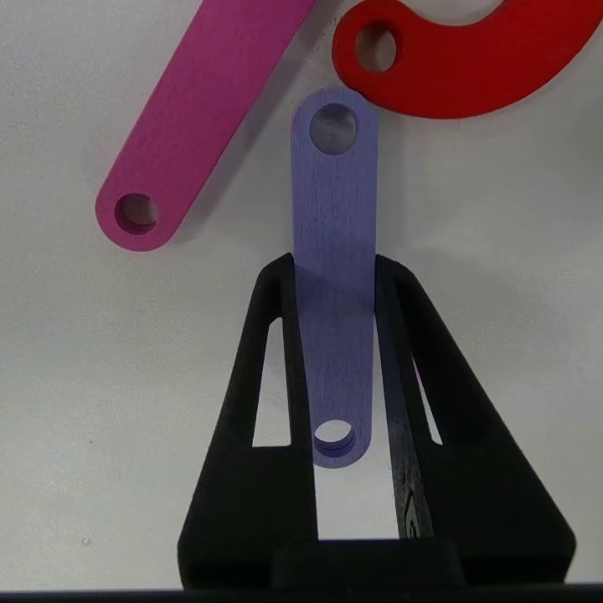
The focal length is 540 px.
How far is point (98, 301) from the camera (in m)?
0.130
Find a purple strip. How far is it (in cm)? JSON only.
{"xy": [334, 208], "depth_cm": 11.0}
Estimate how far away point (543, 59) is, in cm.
11.4
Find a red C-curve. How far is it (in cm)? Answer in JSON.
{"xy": [470, 59], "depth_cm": 11.3}
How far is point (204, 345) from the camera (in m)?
0.137
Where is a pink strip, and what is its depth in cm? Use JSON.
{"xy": [202, 116], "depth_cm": 11.2}
